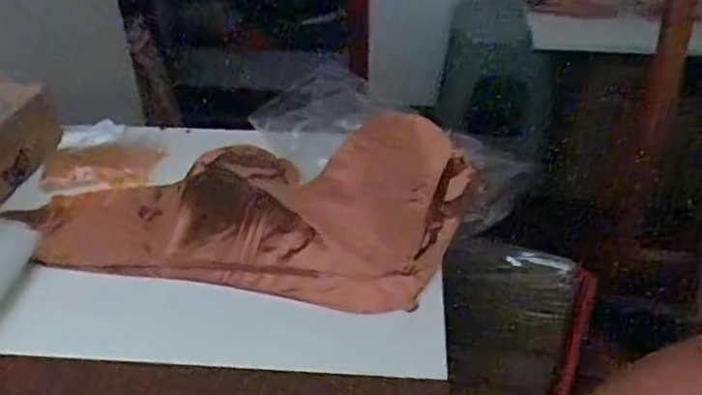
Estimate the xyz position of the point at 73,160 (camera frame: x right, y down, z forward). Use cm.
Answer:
(-28.4, -3.8, 63.2)

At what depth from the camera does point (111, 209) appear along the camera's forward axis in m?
0.613

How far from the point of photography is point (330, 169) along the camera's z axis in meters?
0.631

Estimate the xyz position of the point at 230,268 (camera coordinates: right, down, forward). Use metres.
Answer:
(-0.105, 0.062, 0.535)

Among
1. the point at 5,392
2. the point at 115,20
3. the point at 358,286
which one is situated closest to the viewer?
the point at 5,392

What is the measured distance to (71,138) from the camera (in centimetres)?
65.8

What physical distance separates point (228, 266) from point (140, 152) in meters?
0.194

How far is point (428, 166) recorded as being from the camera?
2.061ft

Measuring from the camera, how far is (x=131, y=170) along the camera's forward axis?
0.630 meters

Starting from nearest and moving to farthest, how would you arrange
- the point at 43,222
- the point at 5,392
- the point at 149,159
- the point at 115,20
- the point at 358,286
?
the point at 5,392, the point at 358,286, the point at 43,222, the point at 149,159, the point at 115,20

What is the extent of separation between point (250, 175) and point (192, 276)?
15.8cm

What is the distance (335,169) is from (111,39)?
1.146 feet

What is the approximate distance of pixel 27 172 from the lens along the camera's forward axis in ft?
1.968

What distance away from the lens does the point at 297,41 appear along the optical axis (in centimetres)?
61.2

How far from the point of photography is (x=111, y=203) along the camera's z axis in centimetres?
61.6

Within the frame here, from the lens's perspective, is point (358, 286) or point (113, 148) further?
point (113, 148)

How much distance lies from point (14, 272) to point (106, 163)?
0.455ft

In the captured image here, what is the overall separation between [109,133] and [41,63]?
196 millimetres

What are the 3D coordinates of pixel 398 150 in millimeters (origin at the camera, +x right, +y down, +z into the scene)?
(49, -48, 631)

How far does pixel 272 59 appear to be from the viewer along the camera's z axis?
0.650 m

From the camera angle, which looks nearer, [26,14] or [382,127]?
[382,127]

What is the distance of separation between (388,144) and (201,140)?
0.218 m
